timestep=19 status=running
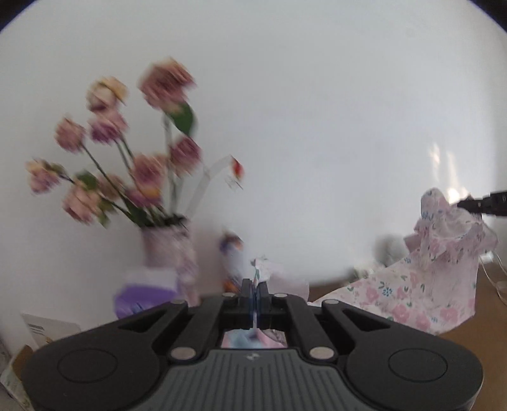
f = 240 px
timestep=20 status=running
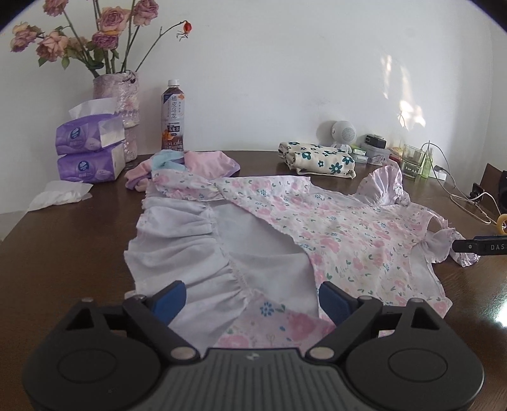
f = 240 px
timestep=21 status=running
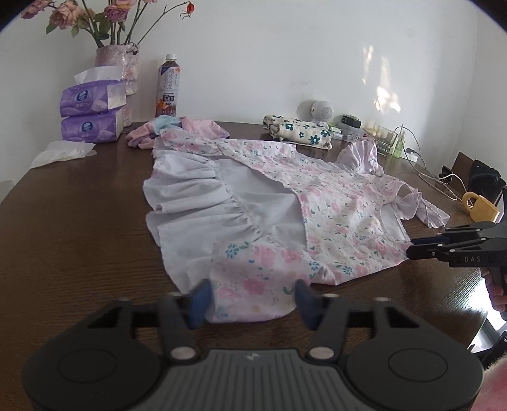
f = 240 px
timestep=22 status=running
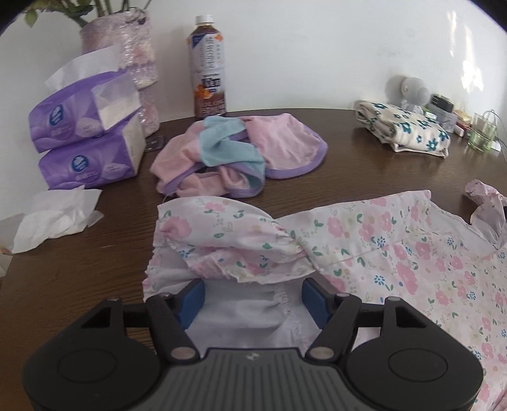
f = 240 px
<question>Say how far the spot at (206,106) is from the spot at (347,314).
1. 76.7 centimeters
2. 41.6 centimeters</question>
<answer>2</answer>
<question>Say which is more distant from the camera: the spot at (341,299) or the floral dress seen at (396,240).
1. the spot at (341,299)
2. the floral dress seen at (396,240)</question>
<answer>2</answer>
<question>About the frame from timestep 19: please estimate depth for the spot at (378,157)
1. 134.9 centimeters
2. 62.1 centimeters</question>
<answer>2</answer>
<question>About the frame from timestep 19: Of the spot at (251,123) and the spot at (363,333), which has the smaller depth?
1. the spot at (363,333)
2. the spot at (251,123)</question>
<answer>1</answer>
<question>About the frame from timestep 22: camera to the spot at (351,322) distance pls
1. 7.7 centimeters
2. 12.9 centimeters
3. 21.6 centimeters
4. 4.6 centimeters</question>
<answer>1</answer>
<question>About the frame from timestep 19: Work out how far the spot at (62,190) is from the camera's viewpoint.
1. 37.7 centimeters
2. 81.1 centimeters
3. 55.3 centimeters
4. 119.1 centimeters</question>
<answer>3</answer>
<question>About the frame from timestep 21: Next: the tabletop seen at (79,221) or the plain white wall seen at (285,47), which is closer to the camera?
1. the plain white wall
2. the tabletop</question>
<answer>2</answer>
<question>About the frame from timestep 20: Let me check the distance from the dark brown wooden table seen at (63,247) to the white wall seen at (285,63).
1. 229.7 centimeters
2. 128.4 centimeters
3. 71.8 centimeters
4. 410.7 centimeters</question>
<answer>3</answer>
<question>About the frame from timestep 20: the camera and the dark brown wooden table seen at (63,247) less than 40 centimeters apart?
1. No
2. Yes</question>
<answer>2</answer>
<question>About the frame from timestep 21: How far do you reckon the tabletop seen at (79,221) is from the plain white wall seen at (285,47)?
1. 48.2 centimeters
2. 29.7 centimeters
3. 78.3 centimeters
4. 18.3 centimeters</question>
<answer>3</answer>
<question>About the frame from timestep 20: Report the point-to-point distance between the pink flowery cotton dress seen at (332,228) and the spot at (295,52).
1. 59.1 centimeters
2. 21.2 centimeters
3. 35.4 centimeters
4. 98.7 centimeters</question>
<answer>1</answer>
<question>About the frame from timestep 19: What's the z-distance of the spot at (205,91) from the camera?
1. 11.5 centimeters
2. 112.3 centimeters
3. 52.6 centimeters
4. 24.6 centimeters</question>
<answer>3</answer>
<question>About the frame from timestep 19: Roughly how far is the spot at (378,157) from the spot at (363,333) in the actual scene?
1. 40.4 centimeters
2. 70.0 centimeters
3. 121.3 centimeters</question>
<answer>2</answer>
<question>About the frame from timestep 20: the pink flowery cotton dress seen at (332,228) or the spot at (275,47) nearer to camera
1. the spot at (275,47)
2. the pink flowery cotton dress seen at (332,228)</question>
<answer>2</answer>
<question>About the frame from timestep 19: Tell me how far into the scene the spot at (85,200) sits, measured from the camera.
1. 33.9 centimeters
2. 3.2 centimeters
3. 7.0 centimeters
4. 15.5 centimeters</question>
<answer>1</answer>
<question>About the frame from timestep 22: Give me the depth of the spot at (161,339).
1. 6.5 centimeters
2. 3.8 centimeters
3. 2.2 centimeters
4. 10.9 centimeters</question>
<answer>1</answer>
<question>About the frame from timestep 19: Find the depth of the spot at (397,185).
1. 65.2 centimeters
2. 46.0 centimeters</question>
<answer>1</answer>
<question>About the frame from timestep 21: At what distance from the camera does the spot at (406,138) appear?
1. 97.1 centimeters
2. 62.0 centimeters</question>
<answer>1</answer>
